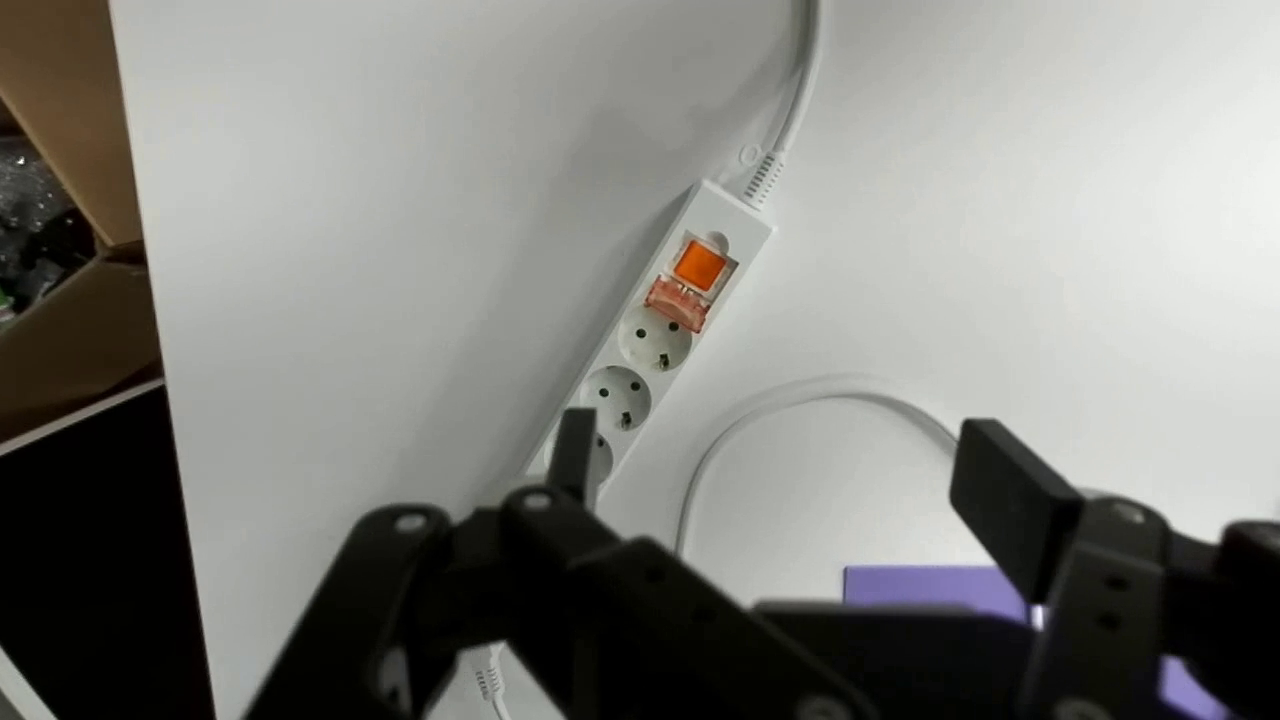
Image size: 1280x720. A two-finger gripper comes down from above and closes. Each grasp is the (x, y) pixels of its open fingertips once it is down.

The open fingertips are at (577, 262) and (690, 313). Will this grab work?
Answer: No

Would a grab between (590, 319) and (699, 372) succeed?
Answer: Yes

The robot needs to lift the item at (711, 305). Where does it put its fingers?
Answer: [[599, 310], [699, 367]]

